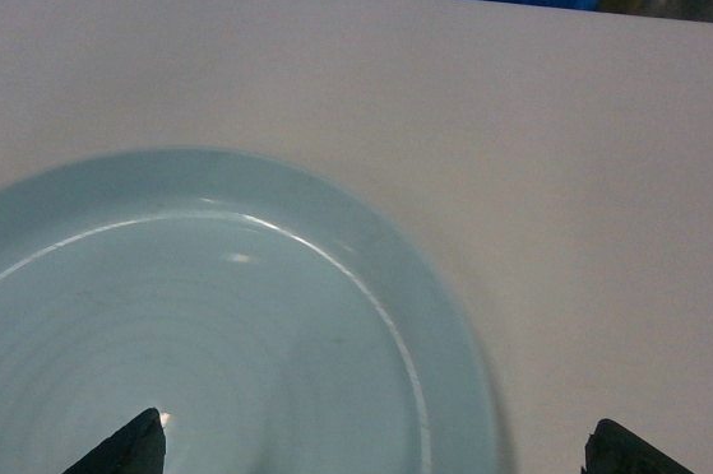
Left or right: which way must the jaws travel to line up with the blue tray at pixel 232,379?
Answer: left
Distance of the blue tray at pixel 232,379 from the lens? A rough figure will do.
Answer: approximately 0.15 m
